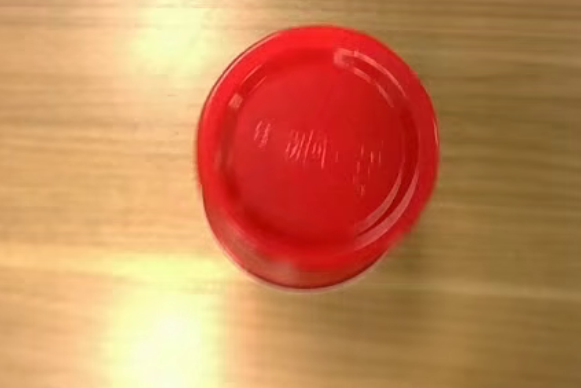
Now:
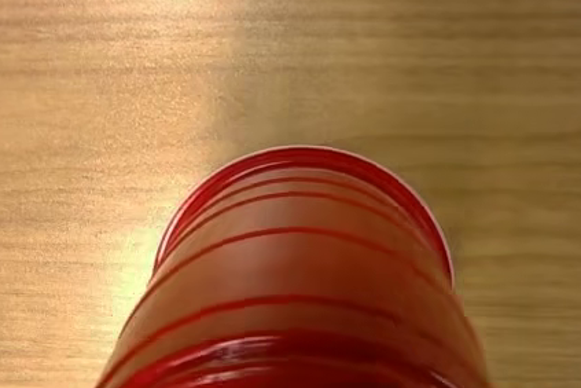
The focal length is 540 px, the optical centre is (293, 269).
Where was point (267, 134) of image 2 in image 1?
hidden
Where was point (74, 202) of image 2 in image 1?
[163, 108]
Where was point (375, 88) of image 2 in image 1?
hidden
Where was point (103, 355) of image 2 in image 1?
[169, 221]
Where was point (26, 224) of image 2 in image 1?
[127, 122]
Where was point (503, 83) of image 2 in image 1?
[448, 42]
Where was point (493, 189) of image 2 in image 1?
[444, 110]
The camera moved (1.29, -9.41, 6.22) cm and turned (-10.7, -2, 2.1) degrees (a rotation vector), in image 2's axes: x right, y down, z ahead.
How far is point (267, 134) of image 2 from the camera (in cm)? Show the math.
In image 1: hidden, so can't triangulate
Estimated depth: about 15.8 cm
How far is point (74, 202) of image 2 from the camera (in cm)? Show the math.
In image 1: (163, 108)
Lens distortion: small
With the camera's turn undone = (163, 108) rotated by (10.7, 2, -2.1) degrees = (166, -3)
Disparity in y = -3 - 202 = -205 px
Pixels from centre = -3 - 269 = -272 px
Depth = (focal length * move down - pixels from centre * move ahead) / disparity = (540 * (-9.41) - (-272) * 6.22) / (-205) = (-5081.4 - (-1691.84)) / (-205) = -3389.56 / (-205) = 16.5 cm
